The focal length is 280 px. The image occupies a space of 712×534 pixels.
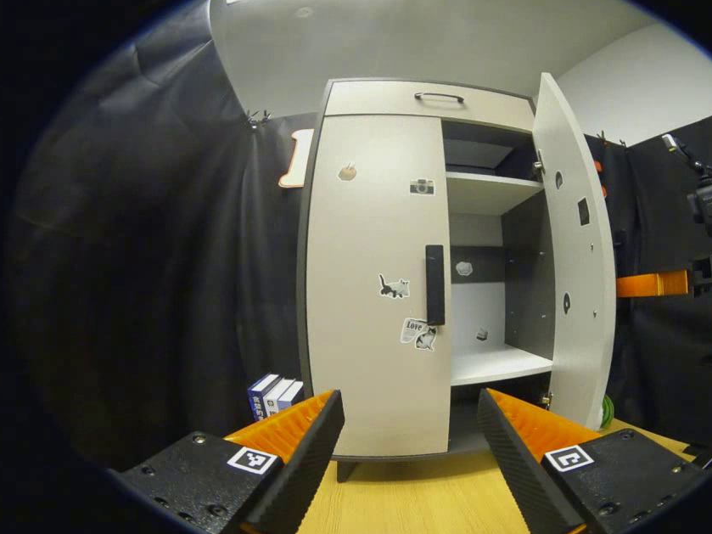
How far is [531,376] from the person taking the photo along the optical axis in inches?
19.20

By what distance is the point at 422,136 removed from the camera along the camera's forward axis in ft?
1.568

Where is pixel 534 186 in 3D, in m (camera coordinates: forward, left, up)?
(0.470, -0.374, 0.206)

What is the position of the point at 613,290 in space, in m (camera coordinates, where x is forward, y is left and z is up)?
(0.235, -0.332, -0.033)

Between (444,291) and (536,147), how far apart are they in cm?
43.5

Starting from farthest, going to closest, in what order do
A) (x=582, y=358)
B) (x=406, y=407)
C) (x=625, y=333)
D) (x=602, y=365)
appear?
(x=625, y=333) > (x=406, y=407) > (x=582, y=358) > (x=602, y=365)

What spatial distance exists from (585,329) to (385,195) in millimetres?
425

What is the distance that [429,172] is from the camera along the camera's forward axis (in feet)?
1.530

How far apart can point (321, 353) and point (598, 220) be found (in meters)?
0.499

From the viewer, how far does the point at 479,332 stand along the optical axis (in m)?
0.715

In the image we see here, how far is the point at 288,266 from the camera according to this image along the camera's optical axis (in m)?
0.933

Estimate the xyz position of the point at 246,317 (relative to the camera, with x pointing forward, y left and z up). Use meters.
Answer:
(0.918, 0.405, -0.202)

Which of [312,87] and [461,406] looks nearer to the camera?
[461,406]

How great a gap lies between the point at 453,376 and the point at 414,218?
35.0 centimetres

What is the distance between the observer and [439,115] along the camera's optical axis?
482 millimetres

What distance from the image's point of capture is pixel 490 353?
606 mm

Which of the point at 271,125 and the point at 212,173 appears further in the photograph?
the point at 271,125

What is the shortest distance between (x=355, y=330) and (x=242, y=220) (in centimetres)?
74.1

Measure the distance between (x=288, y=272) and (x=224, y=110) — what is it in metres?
0.696

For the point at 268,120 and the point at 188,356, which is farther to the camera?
the point at 268,120

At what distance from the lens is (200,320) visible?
0.711 metres

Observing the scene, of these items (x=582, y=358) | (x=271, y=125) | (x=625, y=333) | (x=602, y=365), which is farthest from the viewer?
(x=271, y=125)

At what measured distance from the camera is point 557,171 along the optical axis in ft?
1.210
